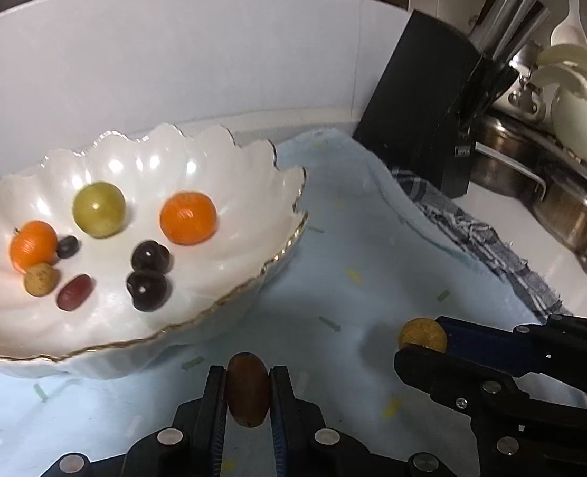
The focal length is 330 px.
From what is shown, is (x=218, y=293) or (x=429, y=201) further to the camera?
(x=429, y=201)

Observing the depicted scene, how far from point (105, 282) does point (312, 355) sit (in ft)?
0.527

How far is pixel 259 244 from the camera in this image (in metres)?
0.219

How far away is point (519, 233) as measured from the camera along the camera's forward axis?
1.209 ft

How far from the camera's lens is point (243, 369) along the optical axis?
0.370ft

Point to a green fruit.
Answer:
(98, 209)

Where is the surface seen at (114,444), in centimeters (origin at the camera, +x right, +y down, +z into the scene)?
(-9.2, 10.5, 12.4)

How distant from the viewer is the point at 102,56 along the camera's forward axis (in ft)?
0.844

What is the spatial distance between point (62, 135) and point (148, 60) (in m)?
0.124

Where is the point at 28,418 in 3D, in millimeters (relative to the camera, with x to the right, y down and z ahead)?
(-154, 101, 120)

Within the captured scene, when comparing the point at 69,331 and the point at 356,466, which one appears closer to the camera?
the point at 356,466

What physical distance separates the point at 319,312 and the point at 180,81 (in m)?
0.294

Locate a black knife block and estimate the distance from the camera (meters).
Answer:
(420, 107), 0.353 meters

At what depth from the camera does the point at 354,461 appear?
0.064 metres

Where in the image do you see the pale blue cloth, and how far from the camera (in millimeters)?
(356,271), 253 millimeters

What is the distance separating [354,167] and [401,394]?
10.94 inches

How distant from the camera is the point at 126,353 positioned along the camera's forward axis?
0.109m

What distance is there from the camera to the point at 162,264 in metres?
0.211

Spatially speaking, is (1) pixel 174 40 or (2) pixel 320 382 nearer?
(2) pixel 320 382

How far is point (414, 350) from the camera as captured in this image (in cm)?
12.2

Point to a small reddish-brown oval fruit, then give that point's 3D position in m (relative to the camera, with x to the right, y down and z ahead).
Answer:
(247, 399), at (-0.016, 0.059, 0.107)

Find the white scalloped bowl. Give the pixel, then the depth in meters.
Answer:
[199,161], 0.303 meters
